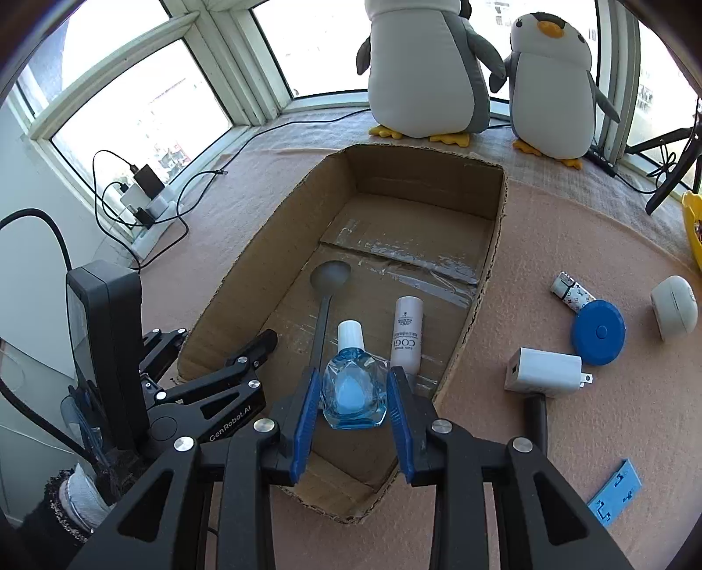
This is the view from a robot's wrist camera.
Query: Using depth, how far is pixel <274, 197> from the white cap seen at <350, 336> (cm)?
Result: Around 27.3 centimetres.
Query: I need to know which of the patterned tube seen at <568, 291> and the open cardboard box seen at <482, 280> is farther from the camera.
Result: The patterned tube.
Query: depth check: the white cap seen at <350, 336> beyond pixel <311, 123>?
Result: No.
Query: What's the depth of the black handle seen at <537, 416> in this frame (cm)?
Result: Around 13.2 centimetres.
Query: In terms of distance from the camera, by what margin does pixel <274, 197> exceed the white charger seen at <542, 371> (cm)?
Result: Around 20.5 centimetres.
